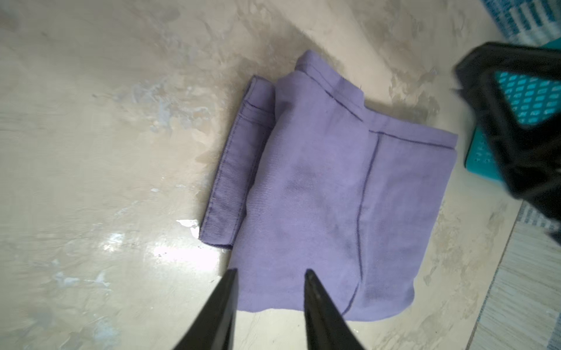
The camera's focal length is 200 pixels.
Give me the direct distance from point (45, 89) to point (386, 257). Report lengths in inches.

15.0 in

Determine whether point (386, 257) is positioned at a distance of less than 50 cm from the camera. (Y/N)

Y

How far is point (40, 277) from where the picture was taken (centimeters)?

16.2 cm

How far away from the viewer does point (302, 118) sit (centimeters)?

17.7 cm

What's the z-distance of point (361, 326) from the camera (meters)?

0.325 m

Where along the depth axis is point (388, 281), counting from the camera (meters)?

0.262 m

